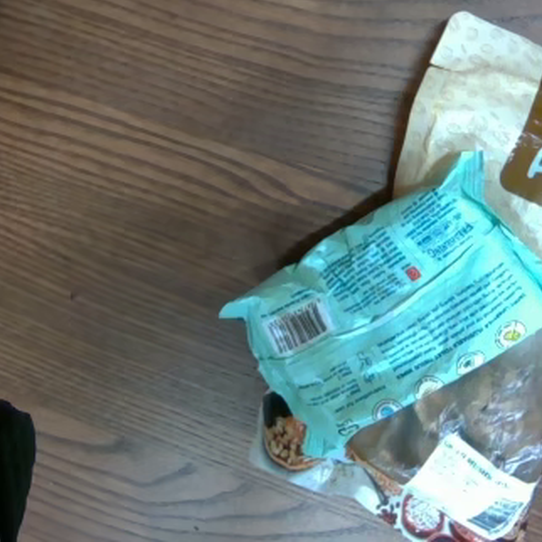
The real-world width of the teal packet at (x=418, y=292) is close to 7.4 centimeters.
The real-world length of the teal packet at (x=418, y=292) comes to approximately 11.7 centimeters.
